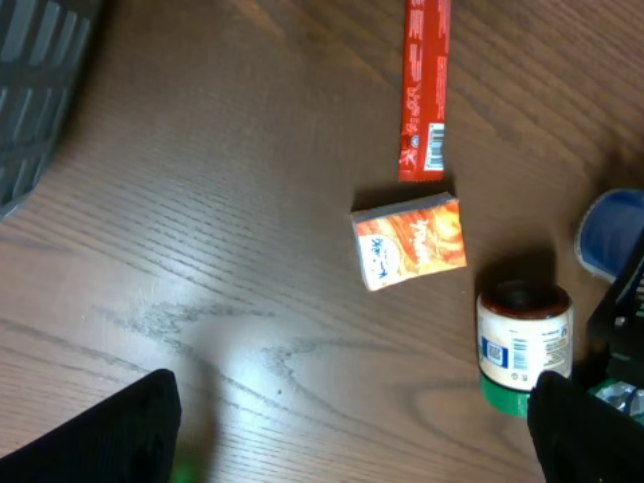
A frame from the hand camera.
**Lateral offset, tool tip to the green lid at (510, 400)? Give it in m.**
Right: 0.118 m.

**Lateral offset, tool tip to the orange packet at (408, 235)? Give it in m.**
Right: 0.039 m.

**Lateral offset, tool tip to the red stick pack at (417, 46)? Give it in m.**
Right: 0.044 m.

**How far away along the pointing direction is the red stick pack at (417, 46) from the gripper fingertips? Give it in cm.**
24.0 cm.

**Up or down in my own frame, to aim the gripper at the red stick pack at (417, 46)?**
Up.

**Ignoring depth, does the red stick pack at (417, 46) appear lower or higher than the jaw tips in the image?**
Higher.

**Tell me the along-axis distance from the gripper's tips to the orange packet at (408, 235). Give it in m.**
0.195 m.

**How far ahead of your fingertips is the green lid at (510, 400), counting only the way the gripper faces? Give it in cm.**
16.4 cm.

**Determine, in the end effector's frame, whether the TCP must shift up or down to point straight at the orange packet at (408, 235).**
Down.

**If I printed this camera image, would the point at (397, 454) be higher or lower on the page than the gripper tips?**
Lower.

